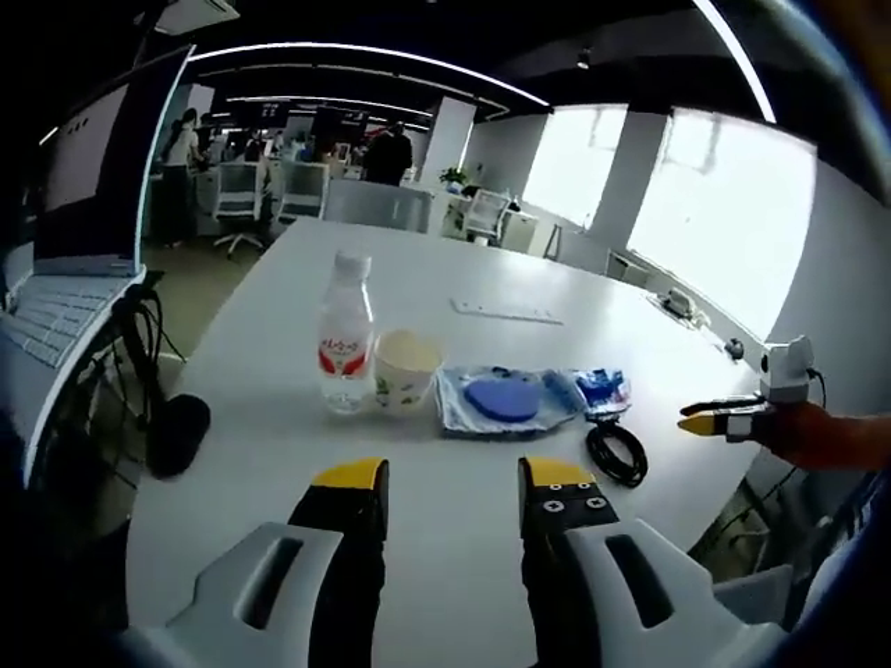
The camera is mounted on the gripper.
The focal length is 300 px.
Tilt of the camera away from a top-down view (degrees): 59
